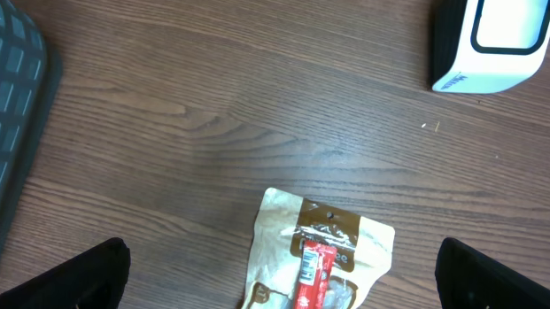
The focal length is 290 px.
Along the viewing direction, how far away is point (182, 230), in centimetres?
32.6 cm
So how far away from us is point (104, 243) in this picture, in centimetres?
8.3 cm
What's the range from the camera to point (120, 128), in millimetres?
331 mm
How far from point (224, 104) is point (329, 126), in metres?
0.124 m
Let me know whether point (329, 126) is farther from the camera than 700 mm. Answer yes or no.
no
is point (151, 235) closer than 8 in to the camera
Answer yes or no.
no
